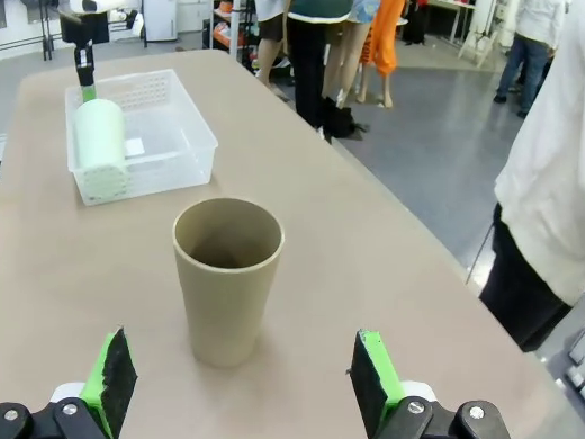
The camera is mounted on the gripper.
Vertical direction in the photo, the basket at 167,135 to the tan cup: down.
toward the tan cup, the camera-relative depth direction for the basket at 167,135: closer
